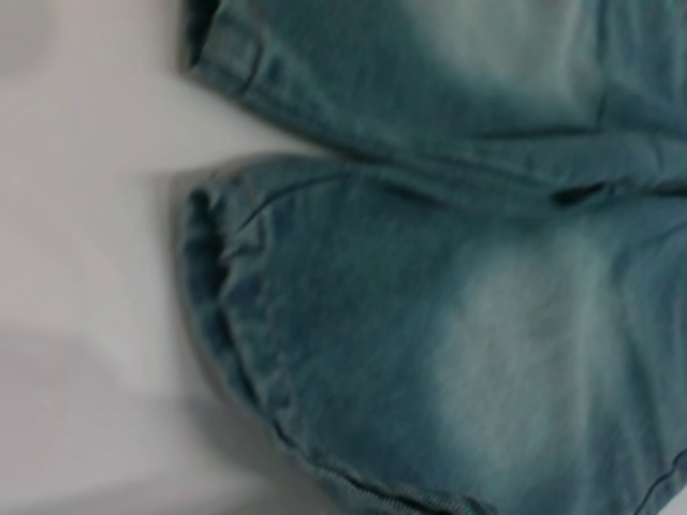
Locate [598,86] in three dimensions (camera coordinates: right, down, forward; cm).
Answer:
(14.8, -9.8, 37.2)

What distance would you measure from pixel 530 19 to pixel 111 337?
26.3 centimetres

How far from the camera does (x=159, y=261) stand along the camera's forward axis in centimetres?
17.5

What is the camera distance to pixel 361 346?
22.2 centimetres

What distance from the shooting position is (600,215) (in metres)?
0.340

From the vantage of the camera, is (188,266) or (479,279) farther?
(479,279)

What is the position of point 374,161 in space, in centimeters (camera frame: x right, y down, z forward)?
(1.4, -3.6, 23.5)

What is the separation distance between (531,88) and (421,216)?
11.5 cm

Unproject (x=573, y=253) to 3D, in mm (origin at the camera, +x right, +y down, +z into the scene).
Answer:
(118, -3, 326)

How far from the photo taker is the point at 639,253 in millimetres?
377

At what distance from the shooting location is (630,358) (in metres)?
0.362

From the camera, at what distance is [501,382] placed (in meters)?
0.276

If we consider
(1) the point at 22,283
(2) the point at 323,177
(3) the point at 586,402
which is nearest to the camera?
(1) the point at 22,283

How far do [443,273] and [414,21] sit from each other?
0.102 metres

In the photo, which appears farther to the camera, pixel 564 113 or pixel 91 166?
pixel 564 113

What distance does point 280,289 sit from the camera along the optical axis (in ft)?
0.658

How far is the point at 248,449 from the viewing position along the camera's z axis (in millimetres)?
187

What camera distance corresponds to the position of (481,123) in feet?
0.946

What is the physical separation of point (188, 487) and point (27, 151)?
0.308 feet

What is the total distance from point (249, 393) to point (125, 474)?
41mm

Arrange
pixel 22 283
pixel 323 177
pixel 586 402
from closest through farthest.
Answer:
pixel 22 283, pixel 323 177, pixel 586 402

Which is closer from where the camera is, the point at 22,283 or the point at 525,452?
the point at 22,283

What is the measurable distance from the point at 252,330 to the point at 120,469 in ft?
0.168
